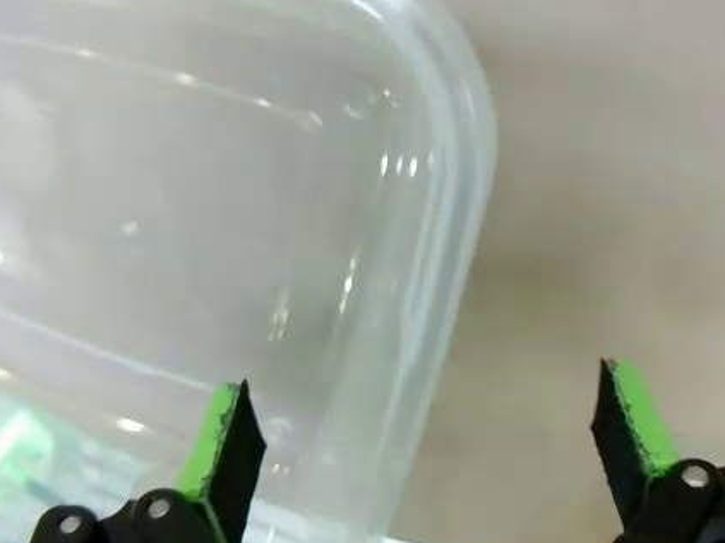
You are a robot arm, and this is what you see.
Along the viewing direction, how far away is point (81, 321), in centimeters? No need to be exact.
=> 23 cm from the camera.
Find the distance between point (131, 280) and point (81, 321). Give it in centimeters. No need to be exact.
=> Approximately 3 cm.
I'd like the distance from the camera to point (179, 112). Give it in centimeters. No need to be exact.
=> Roughly 19 cm.
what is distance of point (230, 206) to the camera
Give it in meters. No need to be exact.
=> 0.20 m.
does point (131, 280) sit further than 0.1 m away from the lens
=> Yes.
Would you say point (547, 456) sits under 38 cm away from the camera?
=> Yes.
